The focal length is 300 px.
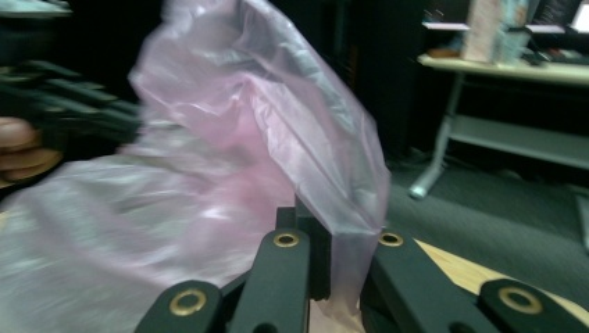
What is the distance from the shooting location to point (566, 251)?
1.323 m

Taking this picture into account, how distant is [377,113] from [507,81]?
27.26 inches

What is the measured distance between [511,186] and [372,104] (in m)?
0.951

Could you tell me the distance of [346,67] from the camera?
2067mm

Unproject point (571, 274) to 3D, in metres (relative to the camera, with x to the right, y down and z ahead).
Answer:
(1.126, 0.437, 1.219)

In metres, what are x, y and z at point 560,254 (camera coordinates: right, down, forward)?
(1.162, 0.385, 1.307)

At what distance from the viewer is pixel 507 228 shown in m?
1.456

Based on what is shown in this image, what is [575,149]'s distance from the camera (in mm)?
1503

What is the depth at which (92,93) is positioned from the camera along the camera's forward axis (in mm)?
274

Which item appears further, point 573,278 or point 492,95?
point 492,95

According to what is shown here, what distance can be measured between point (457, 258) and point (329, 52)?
180.8 cm

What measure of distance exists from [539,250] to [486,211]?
28.8cm

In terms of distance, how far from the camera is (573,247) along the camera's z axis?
134.5 cm

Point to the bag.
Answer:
(209,139)

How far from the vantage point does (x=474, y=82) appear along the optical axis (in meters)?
1.640

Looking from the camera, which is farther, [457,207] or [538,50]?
[457,207]

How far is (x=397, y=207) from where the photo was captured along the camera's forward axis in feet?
5.277
